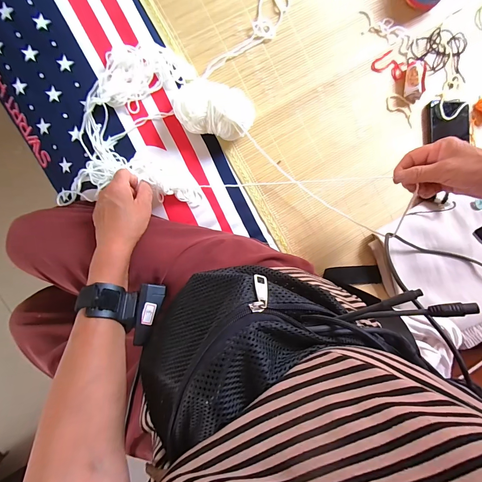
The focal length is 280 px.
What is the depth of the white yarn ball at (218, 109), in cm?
42.5
